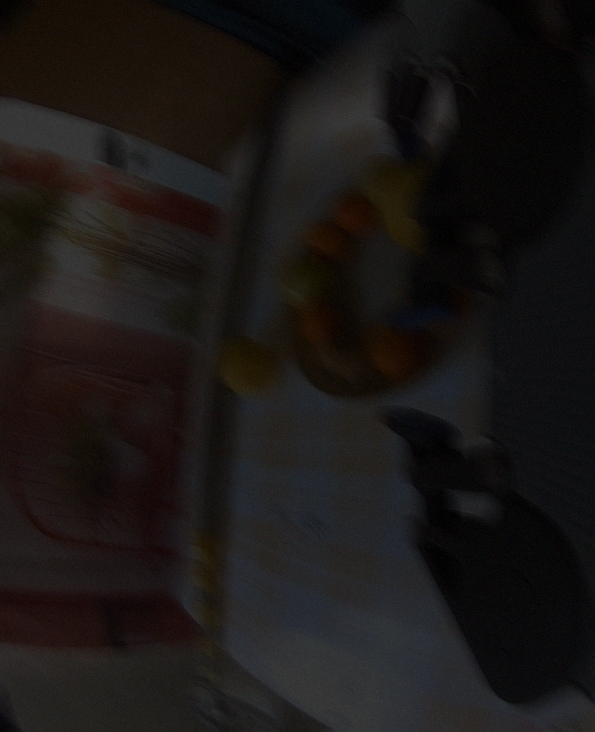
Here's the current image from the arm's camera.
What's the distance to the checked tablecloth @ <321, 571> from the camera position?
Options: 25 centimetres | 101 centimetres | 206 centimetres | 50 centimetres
25 centimetres

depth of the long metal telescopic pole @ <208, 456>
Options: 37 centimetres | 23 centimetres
37 centimetres

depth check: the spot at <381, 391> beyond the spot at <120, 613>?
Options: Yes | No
No

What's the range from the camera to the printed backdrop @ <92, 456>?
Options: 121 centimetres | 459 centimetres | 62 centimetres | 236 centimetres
62 centimetres

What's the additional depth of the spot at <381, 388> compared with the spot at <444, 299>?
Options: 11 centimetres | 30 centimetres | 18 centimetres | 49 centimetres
11 centimetres

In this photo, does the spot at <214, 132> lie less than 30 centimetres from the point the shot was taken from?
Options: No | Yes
No

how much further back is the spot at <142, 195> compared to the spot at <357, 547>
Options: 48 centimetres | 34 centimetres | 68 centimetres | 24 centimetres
48 centimetres

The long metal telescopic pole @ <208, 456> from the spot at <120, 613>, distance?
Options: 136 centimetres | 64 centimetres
64 centimetres

